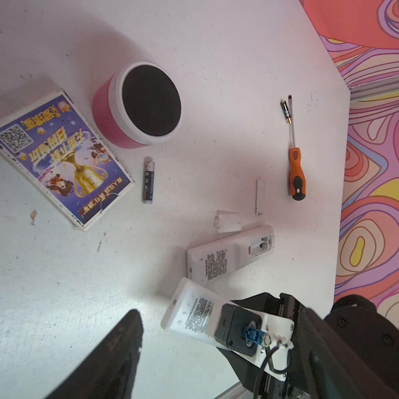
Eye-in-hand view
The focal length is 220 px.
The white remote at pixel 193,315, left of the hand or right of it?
Left.
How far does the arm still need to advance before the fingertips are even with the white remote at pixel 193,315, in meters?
0.096 m.
